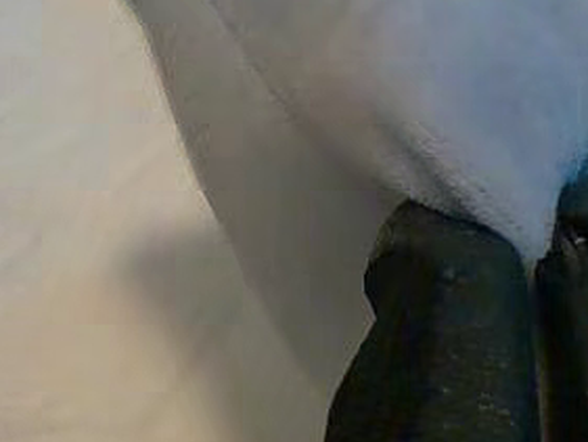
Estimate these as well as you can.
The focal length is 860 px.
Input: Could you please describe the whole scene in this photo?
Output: This is a blurry close-up with a smooth, pale beige surface on the left and soft-looking grey and bluish-white material across the middle and upper right. Dark, nearly black shapes rise from the lower right, meeting the pale material. A soft shadow falls across the beige area.
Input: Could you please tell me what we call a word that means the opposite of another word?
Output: An antonym
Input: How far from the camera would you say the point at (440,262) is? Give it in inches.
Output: 2.9
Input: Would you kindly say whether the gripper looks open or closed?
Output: It looks closed or nearly closed, with only a narrow gap between the dark parts.
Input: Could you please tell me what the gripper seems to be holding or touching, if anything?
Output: Apparently some pale, soft-looking material
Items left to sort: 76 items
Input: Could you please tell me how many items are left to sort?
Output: There are 76 items left to sort.
